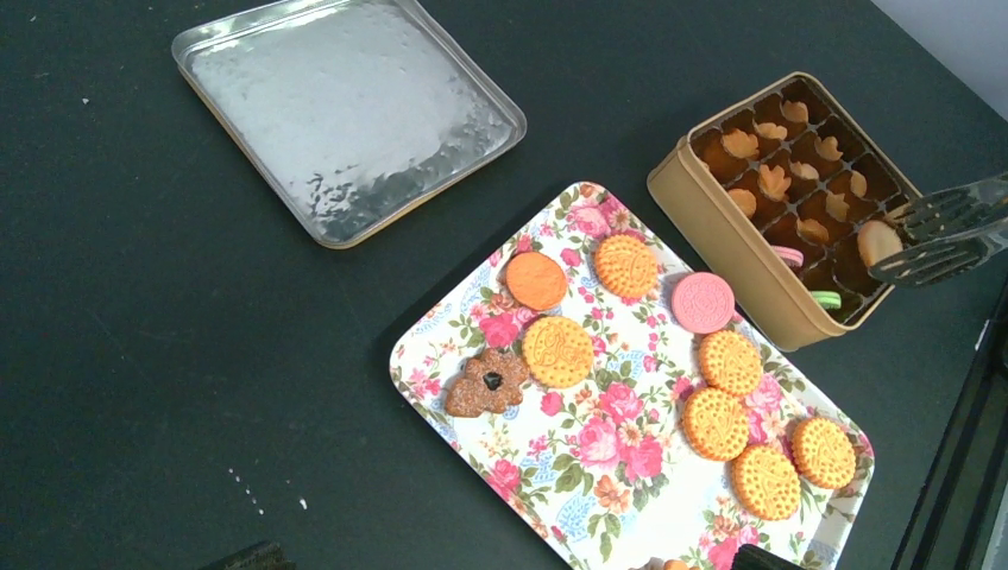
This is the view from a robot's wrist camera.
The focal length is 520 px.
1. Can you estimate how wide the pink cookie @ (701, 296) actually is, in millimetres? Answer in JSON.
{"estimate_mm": 46}
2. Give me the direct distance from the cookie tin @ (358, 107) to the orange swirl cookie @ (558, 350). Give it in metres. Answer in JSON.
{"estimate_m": 0.222}
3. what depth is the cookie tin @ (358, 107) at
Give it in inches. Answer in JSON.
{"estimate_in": 14.5}
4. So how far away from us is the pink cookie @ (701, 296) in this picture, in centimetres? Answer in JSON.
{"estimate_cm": 37.5}
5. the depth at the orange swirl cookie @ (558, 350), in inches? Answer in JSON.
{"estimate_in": 13.2}
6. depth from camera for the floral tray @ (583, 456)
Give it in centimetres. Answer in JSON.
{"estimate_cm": 31.9}
